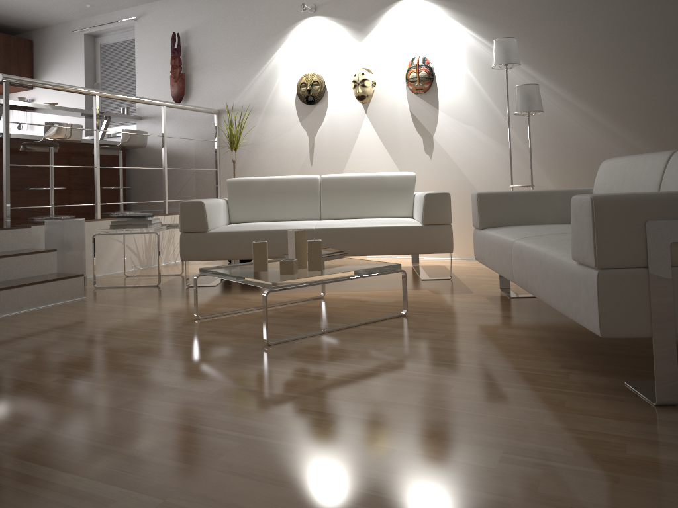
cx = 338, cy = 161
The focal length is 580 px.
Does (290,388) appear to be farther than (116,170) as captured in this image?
No

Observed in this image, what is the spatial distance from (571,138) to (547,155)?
0.69 ft

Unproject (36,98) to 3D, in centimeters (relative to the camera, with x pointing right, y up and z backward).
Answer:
(-386, 81, -740)

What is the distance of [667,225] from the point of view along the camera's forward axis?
1586 mm

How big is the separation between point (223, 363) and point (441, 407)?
0.86 metres

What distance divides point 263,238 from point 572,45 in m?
2.79

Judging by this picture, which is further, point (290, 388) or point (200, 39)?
point (200, 39)

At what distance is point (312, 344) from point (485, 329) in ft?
2.46

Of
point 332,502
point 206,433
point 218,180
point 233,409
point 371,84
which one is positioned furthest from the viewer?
point 218,180

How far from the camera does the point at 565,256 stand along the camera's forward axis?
1.88m

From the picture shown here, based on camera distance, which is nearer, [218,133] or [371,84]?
[371,84]

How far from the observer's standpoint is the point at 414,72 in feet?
16.4

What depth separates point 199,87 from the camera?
6181 millimetres

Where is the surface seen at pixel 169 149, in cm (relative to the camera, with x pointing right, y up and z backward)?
(-185, 13, -635)

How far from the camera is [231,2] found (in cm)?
602

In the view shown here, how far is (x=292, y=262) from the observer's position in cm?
256

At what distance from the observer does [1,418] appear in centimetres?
165

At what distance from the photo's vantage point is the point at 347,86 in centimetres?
538

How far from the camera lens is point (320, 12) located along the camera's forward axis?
5.53m

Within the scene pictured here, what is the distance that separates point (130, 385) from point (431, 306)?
1.59 m

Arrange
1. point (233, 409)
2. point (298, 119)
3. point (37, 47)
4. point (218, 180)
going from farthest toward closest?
point (37, 47), point (218, 180), point (298, 119), point (233, 409)

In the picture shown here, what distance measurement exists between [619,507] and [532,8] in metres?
4.14

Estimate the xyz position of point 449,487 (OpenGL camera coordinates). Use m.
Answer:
(0.23, -0.67, -1.19)
